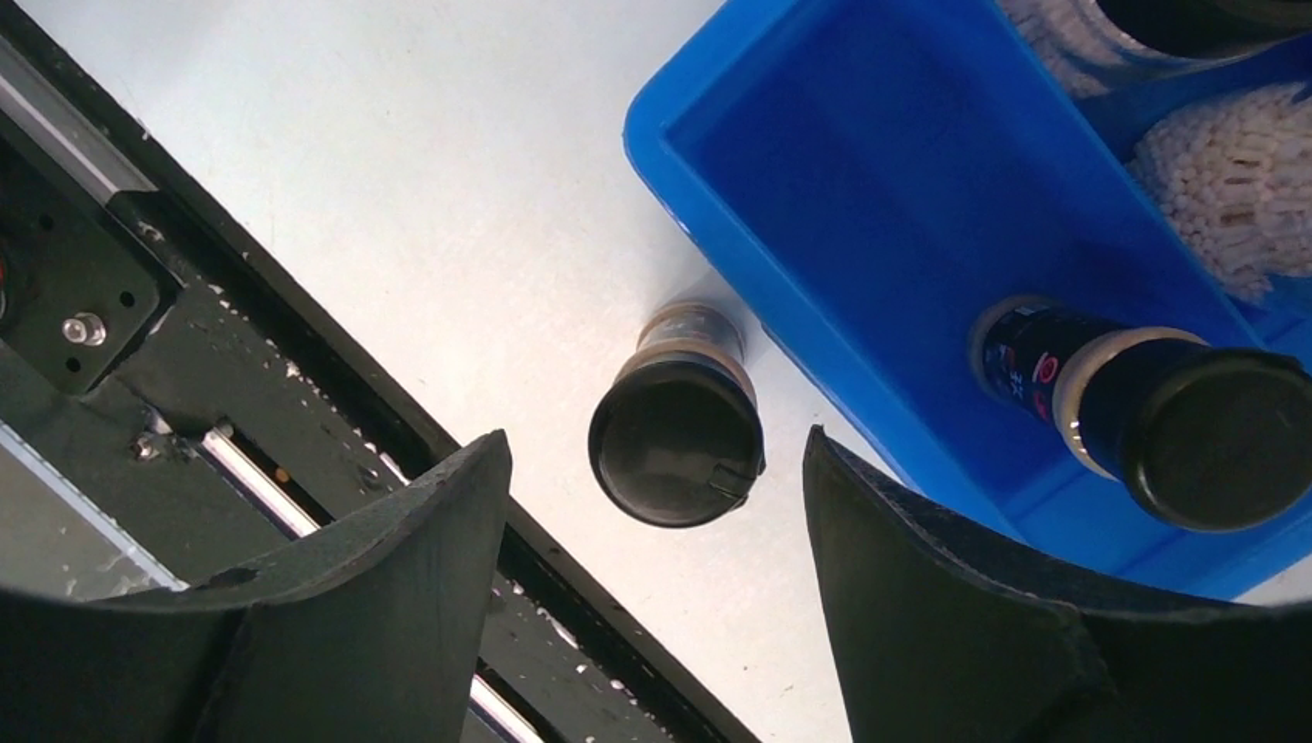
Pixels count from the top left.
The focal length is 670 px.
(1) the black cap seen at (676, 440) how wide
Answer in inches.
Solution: I'd estimate 1.6 in.
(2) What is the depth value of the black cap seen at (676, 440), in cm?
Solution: Close to 15.3 cm.
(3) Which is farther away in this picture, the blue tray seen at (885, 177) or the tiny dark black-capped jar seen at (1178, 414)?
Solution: Farther: the blue tray
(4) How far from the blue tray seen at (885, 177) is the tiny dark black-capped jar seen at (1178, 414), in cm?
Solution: About 12.3 cm, straight-line.
